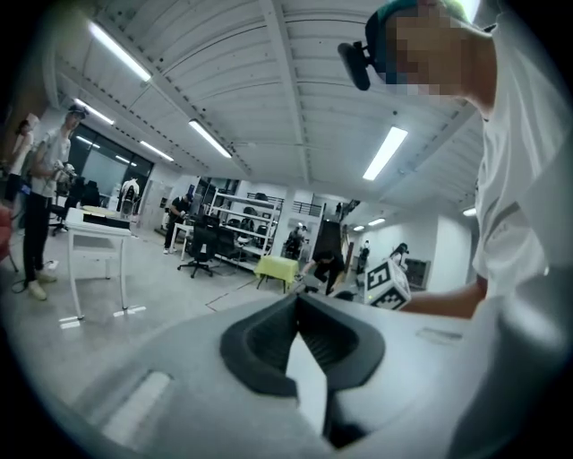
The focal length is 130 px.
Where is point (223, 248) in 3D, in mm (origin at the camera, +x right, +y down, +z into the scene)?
(-1454, 444, 2708)

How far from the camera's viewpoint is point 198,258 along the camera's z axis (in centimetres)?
209.4

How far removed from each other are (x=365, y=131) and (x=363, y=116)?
27.5 centimetres

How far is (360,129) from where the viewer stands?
164.7cm

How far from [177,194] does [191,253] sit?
3851 millimetres

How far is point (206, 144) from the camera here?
281.1cm

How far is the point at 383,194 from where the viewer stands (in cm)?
303.3

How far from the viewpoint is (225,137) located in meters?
2.512

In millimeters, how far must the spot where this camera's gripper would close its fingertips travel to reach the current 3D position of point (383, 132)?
2465

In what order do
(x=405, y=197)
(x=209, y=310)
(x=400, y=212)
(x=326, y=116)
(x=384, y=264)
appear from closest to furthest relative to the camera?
(x=384, y=264)
(x=209, y=310)
(x=326, y=116)
(x=405, y=197)
(x=400, y=212)

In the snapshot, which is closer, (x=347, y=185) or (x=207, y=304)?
(x=207, y=304)

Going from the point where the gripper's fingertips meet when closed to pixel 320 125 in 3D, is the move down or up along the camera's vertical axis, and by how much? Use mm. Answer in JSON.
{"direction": "up", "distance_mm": 1681}

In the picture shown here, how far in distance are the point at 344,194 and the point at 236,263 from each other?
3.398 metres

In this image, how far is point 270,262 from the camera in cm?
246.0

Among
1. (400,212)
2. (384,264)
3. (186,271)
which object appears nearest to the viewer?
(384,264)

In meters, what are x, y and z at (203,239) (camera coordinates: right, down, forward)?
(-1.554, 0.207, 2.155)

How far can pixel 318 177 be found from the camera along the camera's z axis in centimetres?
351.8

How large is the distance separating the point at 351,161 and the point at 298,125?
138.7 cm

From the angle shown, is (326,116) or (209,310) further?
(326,116)

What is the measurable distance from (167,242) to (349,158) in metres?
4.683

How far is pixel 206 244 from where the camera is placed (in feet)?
7.244

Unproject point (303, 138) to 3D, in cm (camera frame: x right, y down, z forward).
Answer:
(20.2, -151.0, 202.2)

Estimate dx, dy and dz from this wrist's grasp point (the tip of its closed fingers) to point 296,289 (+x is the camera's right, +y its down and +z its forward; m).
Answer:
(0.128, 1.380, 2.897)

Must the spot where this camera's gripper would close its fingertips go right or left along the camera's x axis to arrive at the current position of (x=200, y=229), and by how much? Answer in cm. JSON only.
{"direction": "left", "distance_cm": 159.1}

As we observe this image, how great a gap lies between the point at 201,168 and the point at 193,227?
3.278 meters

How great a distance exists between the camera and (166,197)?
398.3cm

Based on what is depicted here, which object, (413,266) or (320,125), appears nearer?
(320,125)
